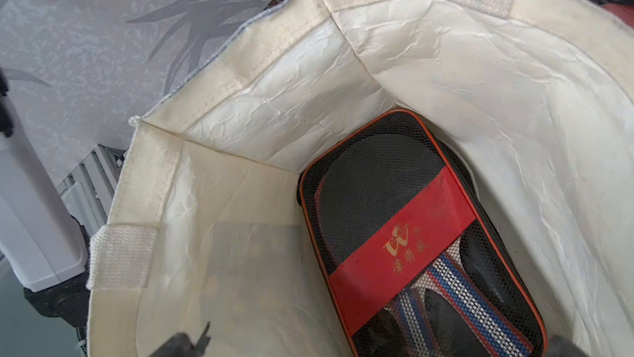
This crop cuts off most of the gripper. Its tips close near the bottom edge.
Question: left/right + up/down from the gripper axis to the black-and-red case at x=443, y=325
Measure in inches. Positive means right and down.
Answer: [+2.8, +7.3]

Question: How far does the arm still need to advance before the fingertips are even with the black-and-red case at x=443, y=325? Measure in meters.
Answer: 0.155

